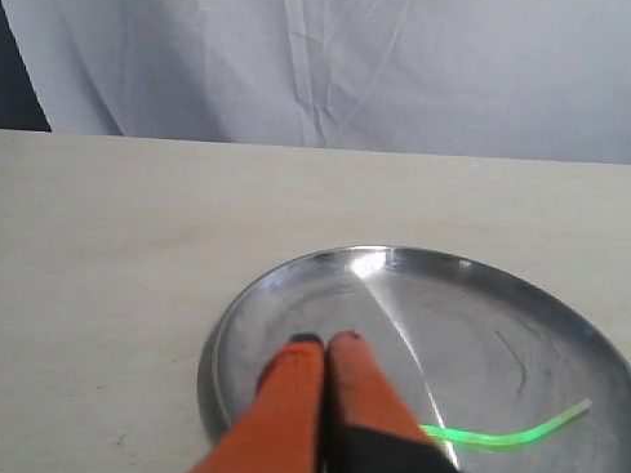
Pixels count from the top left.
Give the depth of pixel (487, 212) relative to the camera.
Approx. 0.634 metres.

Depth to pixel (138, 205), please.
Approx. 0.582 metres.

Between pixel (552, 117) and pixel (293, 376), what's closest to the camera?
Pixel (293, 376).

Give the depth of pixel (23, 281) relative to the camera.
Approx. 0.467 metres.

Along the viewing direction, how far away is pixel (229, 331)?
Approx. 0.412 metres.

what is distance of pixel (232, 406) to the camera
Approx. 0.361 metres.

